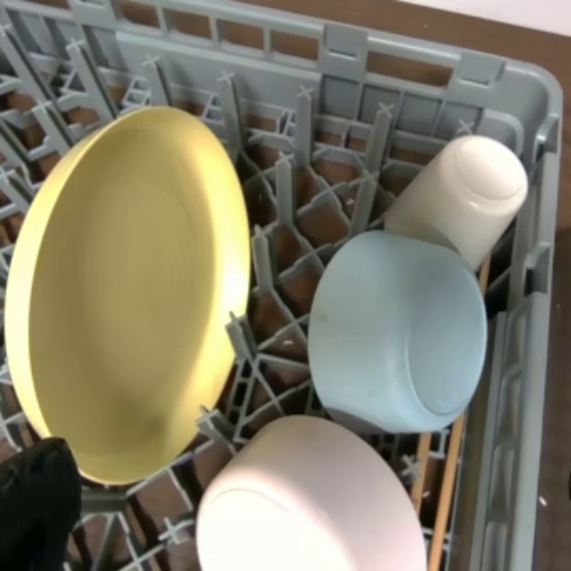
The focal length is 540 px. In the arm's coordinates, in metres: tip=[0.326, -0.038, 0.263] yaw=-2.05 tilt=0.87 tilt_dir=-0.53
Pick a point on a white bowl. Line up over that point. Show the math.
White bowl: at (307, 505)
Going straight down, the gripper lands at: (289, 490)
Offset right in the image ≈ 0.008 m
Offset up in the image ≈ -0.005 m
Image right, in the arm's axes = (cos(yaw), sin(yaw)) = (cos(-2.05), sin(-2.05)) = (-0.461, -0.887)
Image up, in the arm's axes = (-sin(yaw), cos(yaw)) = (0.887, -0.461)
Move = offset right × image right + offset up × image up = 0.008 × (-0.461, -0.887) + (-0.005) × (0.887, -0.461) = (-0.008, -0.005) m
New position = tip + move = (0.326, -0.038) + (-0.008, -0.005) = (0.318, -0.043) m
Distance to move = √((-0.008)² + (-0.005)²) = 0.009 m
Lined up before the move (within 0.02 m)? 0.009 < 0.02, so yes
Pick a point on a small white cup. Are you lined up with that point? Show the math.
Small white cup: at (465, 197)
Going straight down, the gripper lands at: (289, 490)
Offset right in the image ≈ 0.098 m
Offset up in the image ≈ 0.161 m
Image right, in the arm's axes = (cos(yaw), sin(yaw)) = (cos(-2.05), sin(-2.05)) = (-0.461, -0.887)
Image up, in the arm's axes = (-sin(yaw), cos(yaw)) = (0.887, -0.461)
Move = offset right × image right + offset up × image up = 0.098 × (-0.461, -0.887) + 0.161 × (0.887, -0.461) = (0.098, -0.161) m
New position = tip + move = (0.326, -0.038) + (0.098, -0.161) = (0.424, -0.199) m
Distance to move = √(0.098² + (-0.161)²) = 0.188 m
Lined up (within 0.02 m)? 0.188 ≥ 0.02, so no
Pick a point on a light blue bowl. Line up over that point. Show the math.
Light blue bowl: at (398, 332)
Going straight down, the gripper lands at: (289, 490)
Offset right in the image ≈ 0.049 m
Offset up in the image ≈ 0.072 m
Image right, in the arm's axes = (cos(yaw), sin(yaw)) = (cos(-2.05), sin(-2.05)) = (-0.461, -0.887)
Image up, in the arm's axes = (-sin(yaw), cos(yaw)) = (0.887, -0.461)
Move = offset right × image right + offset up × image up = 0.049 × (-0.461, -0.887) + 0.072 × (0.887, -0.461) = (0.041, -0.077) m
New position = tip + move = (0.326, -0.038) + (0.041, -0.077) = (0.367, -0.115) m
Distance to move = √(0.041² + (-0.077)²) = 0.087 m
Lined up before the move (within 0.02 m)? 0.087 ≥ 0.02, so no
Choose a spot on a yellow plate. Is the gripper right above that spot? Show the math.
Yellow plate: at (124, 288)
Going straight down, the gripper lands at: (289, 490)
Offset right in the image ≈ -0.086 m
Offset up in the image ≈ 0.095 m
Image right, in the arm's axes = (cos(yaw), sin(yaw)) = (cos(-2.05), sin(-2.05)) = (-0.461, -0.887)
Image up, in the arm's axes = (-sin(yaw), cos(yaw)) = (0.887, -0.461)
Move = offset right × image right + offset up × image up = -0.086 × (-0.461, -0.887) + 0.095 × (0.887, -0.461) = (0.124, 0.032) m
New position = tip + move = (0.326, -0.038) + (0.124, 0.032) = (0.450, -0.006) m
Distance to move = √(0.124² + 0.032²) = 0.128 m
Lined up (within 0.02 m)? 0.128 ≥ 0.02, so no
